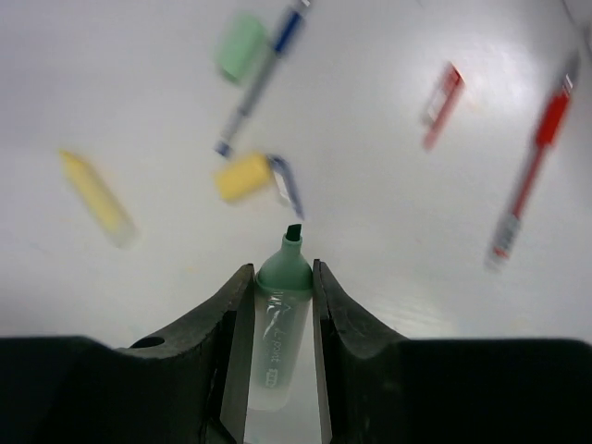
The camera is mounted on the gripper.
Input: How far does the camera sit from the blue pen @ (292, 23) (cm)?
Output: 25.1 centimeters.
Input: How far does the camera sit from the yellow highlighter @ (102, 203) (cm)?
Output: 31.2 centimeters.
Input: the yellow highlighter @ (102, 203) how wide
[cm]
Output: 2.3 centimeters.
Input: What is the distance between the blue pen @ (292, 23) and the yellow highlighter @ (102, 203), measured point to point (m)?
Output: 0.213 meters.
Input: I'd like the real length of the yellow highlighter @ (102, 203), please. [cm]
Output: 10.1 centimeters.
